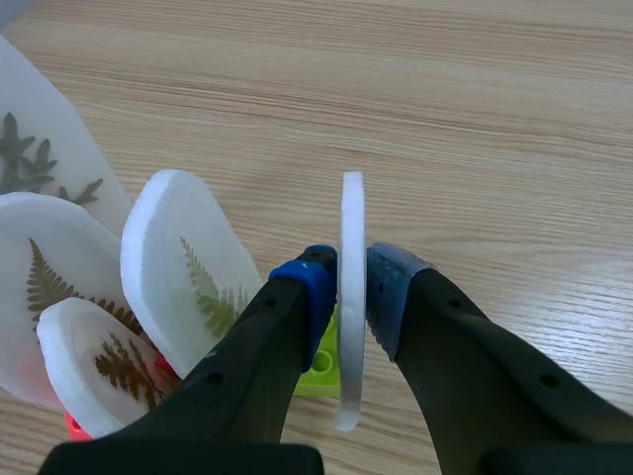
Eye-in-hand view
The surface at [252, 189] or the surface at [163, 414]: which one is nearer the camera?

The surface at [163, 414]

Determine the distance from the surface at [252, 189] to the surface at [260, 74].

107 millimeters

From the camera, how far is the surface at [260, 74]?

286 millimeters

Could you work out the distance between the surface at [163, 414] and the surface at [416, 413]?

128 millimeters

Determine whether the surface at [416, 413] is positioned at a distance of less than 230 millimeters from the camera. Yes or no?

Yes

